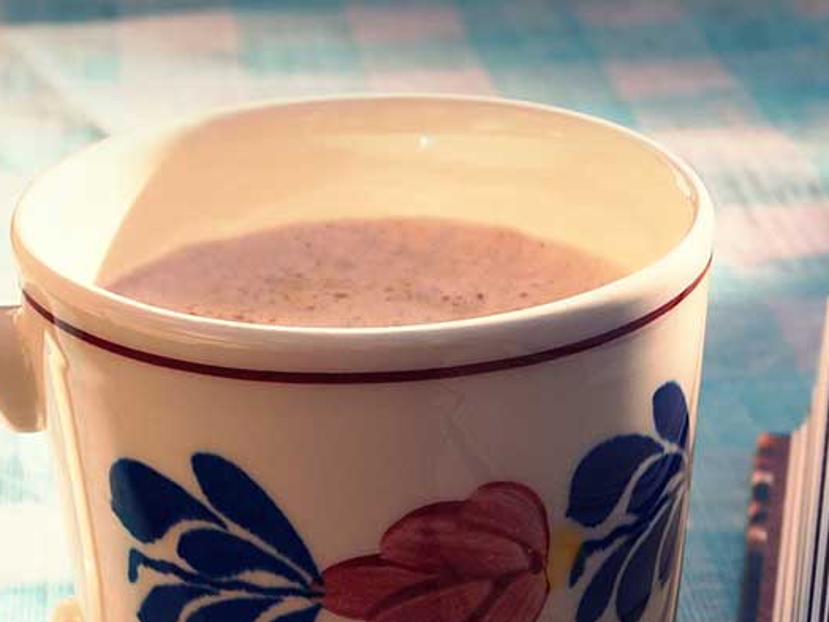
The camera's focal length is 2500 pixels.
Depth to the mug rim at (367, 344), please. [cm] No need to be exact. The mug rim at (367, 344) sits about 28cm away.
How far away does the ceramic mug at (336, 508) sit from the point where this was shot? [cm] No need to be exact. It's roughly 29cm from the lens.
